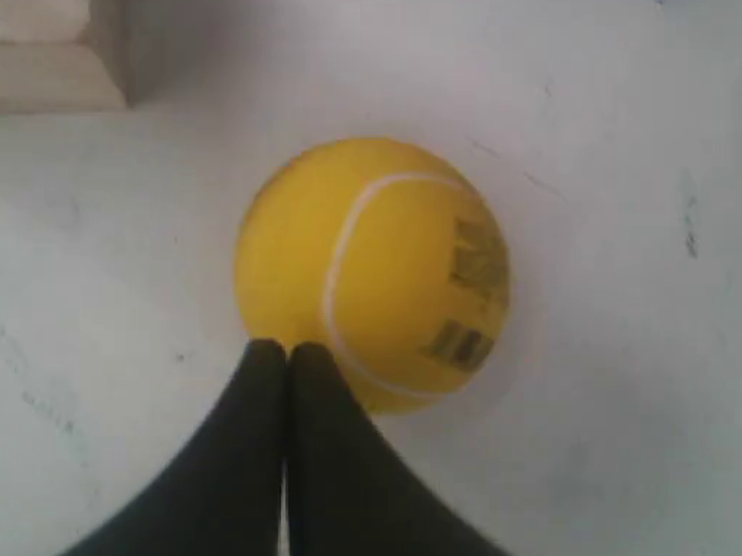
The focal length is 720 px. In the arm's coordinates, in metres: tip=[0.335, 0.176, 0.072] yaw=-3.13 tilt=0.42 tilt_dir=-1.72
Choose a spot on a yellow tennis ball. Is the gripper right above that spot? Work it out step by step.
Yellow tennis ball: at (372, 255)
Going straight down, the gripper lands at: (262, 346)
Error right in the picture ~ 0.016 m
Error up in the picture ~ 0.024 m
Picture right, in the arm's axes = (cos(yaw), sin(yaw)) = (cos(-3.13), sin(-3.13)) = (-1.000, -0.012)
Picture up, in the arm's axes = (-sin(yaw), cos(yaw)) = (0.012, -1.000)
Move = error right * picture right + error up * picture up = 0.016 * (-1.000, -0.012) + 0.024 * (0.012, -1.000) = (-0.016, -0.024) m
Goal = tip + move = (0.335, 0.176) + (-0.016, -0.024) = (0.319, 0.152) m
Length of the move = sqrt((-0.016)**2 + (-0.024)**2) = 0.029 m
Lined up (within 0.02 m)? 0.029 >= 0.02, so no
